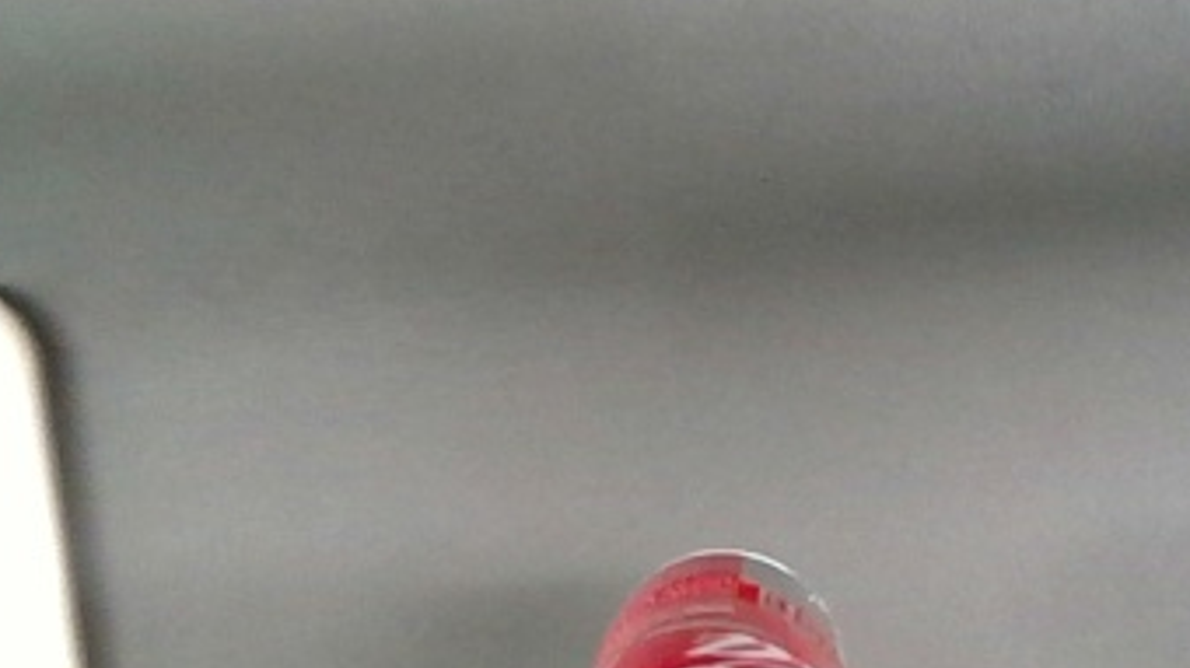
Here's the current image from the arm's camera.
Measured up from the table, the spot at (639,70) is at 0 centimeters.
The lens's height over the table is 47 centimeters.
